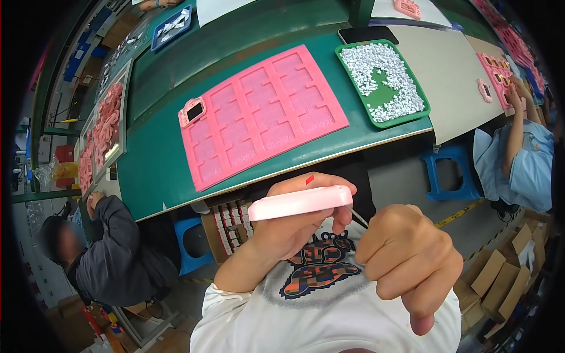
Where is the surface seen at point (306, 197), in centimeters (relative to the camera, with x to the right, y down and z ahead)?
(1.3, 1.0, 13.1)

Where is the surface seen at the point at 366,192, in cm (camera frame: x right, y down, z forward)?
(25.2, 3.0, 55.7)

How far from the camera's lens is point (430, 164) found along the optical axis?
2.837 ft

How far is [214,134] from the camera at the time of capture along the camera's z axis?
383 millimetres

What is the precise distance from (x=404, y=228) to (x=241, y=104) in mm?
384

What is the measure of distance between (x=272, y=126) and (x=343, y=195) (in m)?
0.275

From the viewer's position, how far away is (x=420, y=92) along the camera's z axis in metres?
0.291

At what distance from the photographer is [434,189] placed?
2.864 feet

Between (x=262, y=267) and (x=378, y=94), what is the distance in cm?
40.0

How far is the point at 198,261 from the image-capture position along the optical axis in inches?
36.47

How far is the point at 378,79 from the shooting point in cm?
32.2

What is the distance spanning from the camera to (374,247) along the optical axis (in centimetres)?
11.9

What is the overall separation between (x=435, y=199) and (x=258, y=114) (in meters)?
1.212

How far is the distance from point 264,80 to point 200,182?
0.276 metres

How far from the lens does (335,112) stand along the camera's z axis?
337 mm

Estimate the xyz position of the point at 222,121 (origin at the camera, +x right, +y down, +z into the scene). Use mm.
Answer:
(-153, -141, 380)

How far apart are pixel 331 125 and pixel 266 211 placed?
0.877 ft

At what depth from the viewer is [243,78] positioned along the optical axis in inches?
14.48
